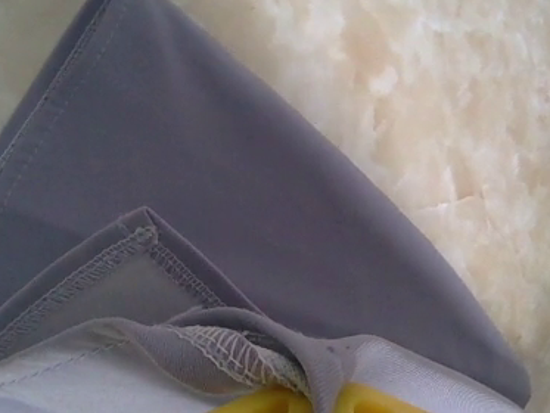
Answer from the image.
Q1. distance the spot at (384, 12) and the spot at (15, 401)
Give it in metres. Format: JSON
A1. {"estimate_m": 0.28}

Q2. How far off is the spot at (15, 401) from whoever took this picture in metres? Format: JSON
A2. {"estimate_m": 0.20}

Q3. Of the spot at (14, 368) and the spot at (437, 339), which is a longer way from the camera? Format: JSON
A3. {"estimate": "spot at (437, 339)"}

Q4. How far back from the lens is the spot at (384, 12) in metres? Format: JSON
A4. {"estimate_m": 0.34}

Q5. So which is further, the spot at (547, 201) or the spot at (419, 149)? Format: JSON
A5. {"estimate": "spot at (547, 201)"}

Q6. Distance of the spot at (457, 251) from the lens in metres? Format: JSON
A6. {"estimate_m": 0.40}

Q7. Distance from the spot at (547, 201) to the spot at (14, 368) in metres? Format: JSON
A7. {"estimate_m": 0.42}

